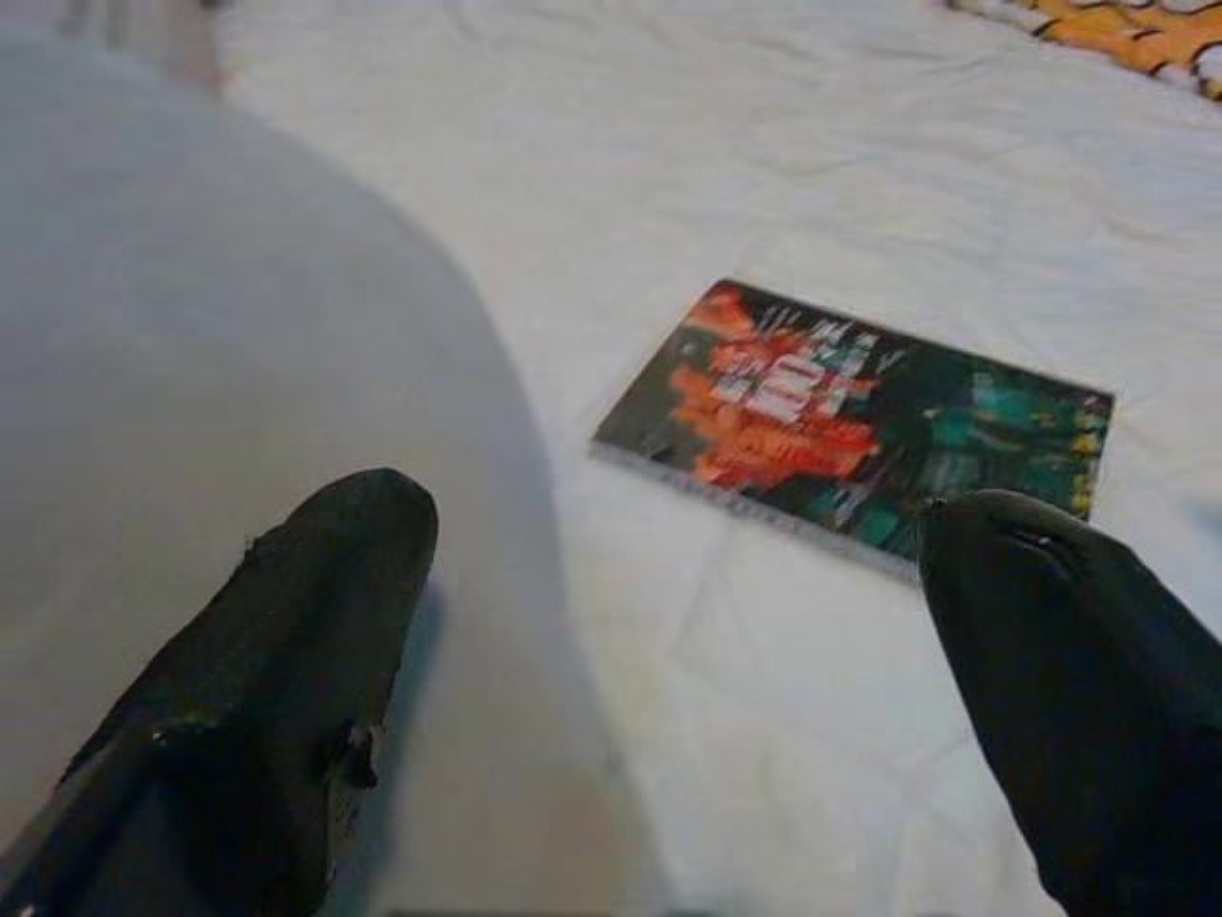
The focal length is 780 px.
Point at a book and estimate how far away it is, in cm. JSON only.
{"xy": [821, 421], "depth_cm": 36.3}
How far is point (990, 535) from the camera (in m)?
0.087
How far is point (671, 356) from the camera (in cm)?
39.6
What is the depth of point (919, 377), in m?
0.380
